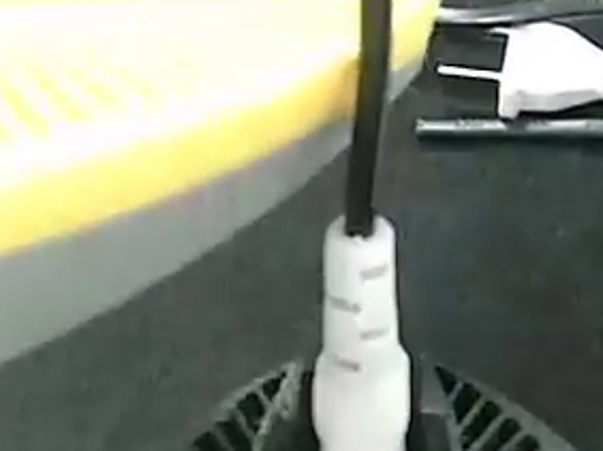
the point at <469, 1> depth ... 24 centimeters
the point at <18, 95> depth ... 8 centimeters
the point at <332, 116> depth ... 10 centimeters
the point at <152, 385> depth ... 22 centimeters
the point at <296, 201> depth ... 23 centimeters
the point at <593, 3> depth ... 22 centimeters
